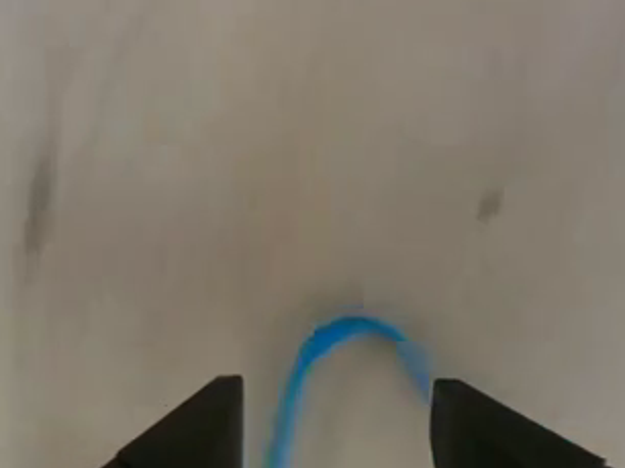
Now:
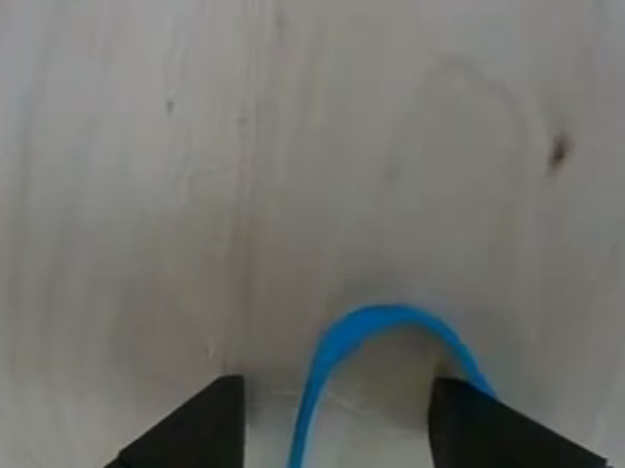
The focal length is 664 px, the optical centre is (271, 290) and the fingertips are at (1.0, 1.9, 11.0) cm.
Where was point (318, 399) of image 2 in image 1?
[297, 392]
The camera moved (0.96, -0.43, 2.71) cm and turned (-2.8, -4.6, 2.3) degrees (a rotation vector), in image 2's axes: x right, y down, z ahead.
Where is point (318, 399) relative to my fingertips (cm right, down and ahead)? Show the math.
Same point in image 1: (297, 392)
Lens distortion: small
Corrected for the turn = (297, 392) rotated by (2.8, 4.6, -2.3) degrees = (354, 357)
Shift in y = 357 - 399 = -42 px
Pixels from centre = 357 - 290 = 67 px
Depth = (focal length · move down - pixels from centre · move ahead) / shift = (664 · (-0.43) - 67 · 2.71) / (-42) = (-285.52 - 181.57) / (-42) = -467.09 / (-42) = 11.1 cm
Right of the camera = (x - centre x) · depth / focal length = (318 - 271) · 11.1 / 664 = 0.8 cm
Down from the camera = (y - centre y) · depth / focal length = (399 - 290) · 11.1 / 664 = 1.8 cm
From the fingertips = (right, down, depth) - fingertips = (0.8, 1.8, 11.1) - (1.0, 1.9, 11.0) = (-0.2, -0.1, 0.1) cm
Between the fingers? yes
